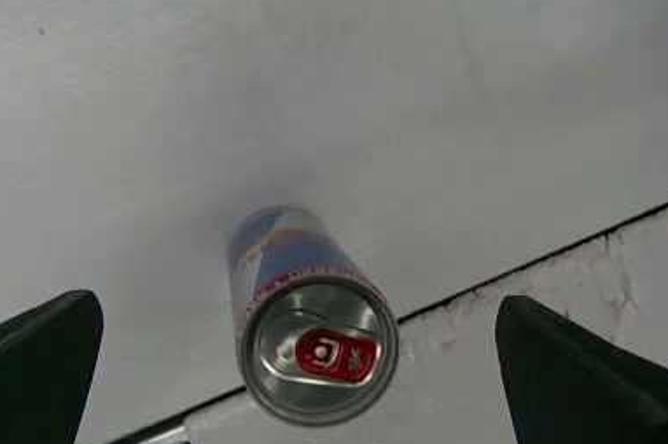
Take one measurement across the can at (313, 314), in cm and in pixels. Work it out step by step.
Actual size ≈ 4.8 cm
Opposite edges: (235, 322), (389, 308)
Size in the image = √((389 − 235)² + (322 − 308)²) = 155 px
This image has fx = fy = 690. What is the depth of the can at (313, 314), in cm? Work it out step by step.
Depth = focal length × actual size ÷ size in the image = 690 × 4.8 ÷ 155 = 21.4 cm
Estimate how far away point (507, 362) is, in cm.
14.1
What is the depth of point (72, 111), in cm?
31.1
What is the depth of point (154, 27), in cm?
31.0
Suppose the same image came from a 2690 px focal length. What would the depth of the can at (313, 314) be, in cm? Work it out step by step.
Depth = focal length × actual size ÷ size in the image = 2690 × 4.8 ÷ 155 = 83.3 cm
